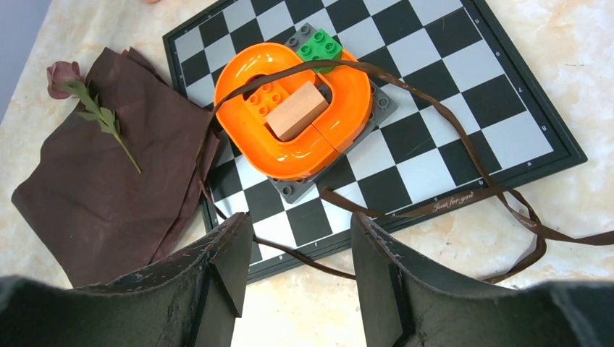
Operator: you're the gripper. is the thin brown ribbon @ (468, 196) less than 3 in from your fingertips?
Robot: no
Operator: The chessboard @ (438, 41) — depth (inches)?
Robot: It's about 10.6 in away.
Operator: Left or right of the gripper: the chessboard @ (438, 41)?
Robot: Easy: right.
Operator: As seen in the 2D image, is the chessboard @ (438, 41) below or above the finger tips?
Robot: The chessboard @ (438, 41) appears above the finger tips in the 2D image.
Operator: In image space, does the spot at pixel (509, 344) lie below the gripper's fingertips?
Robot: Yes.
